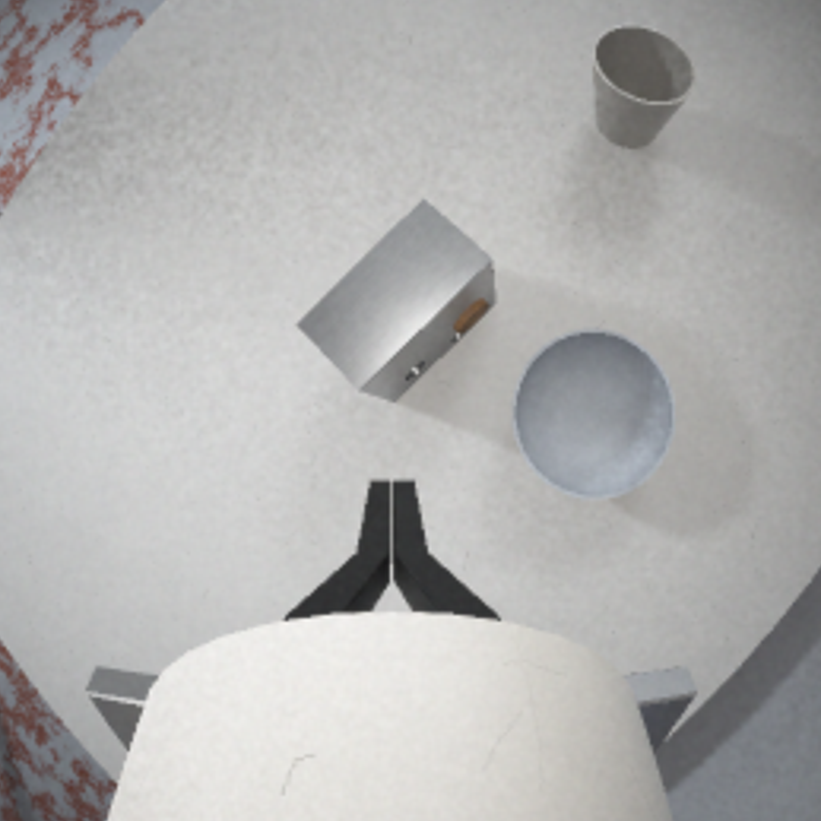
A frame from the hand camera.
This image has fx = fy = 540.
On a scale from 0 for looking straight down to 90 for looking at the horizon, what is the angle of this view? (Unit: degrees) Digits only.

10

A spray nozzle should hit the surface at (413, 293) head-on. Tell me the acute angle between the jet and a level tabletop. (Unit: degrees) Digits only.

90

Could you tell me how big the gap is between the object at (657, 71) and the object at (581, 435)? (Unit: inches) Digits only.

7.1

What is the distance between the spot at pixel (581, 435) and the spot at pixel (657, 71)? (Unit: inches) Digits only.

13.0

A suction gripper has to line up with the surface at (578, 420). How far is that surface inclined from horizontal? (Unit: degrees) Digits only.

0

